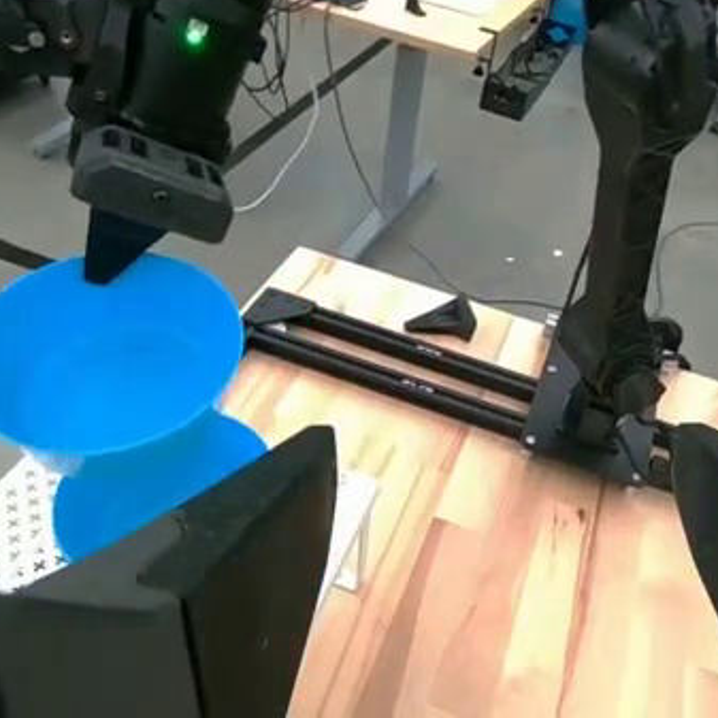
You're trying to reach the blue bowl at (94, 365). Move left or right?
left
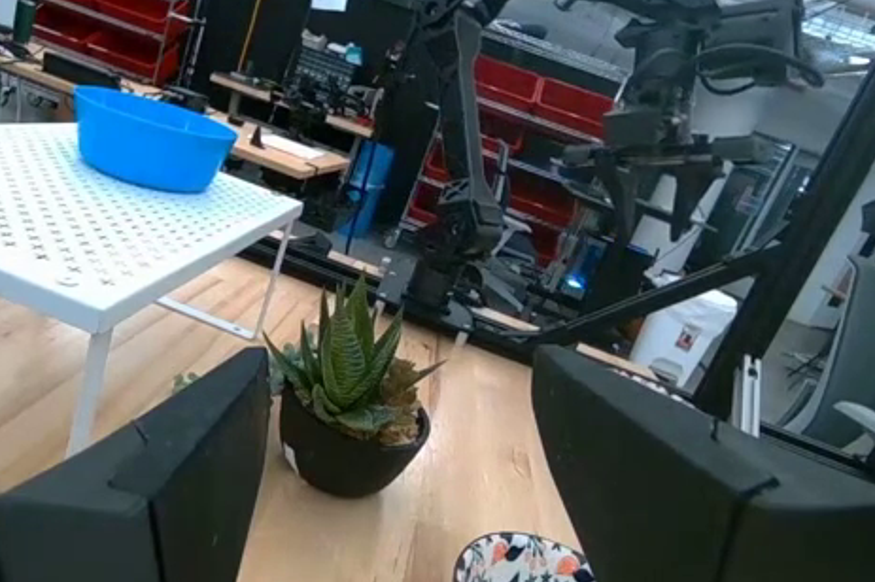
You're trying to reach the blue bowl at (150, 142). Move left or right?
left
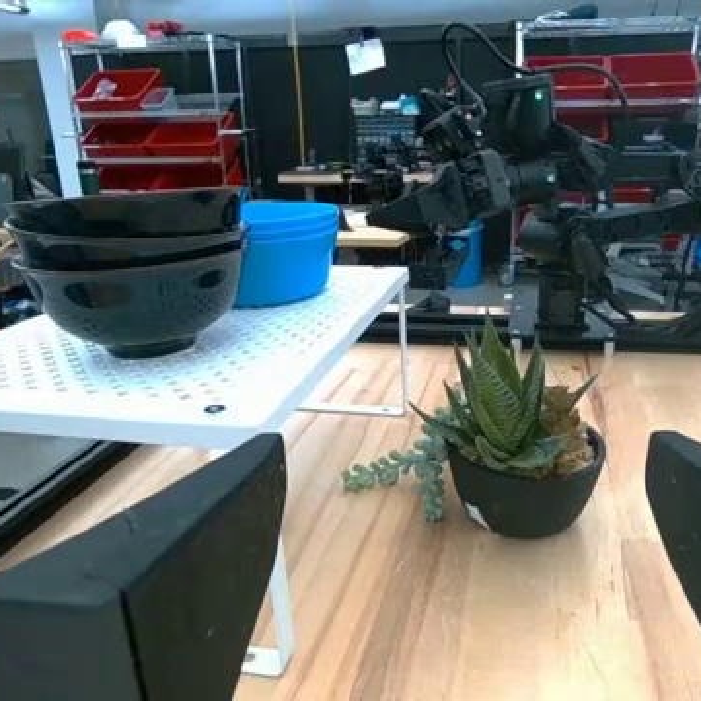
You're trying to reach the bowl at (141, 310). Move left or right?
left
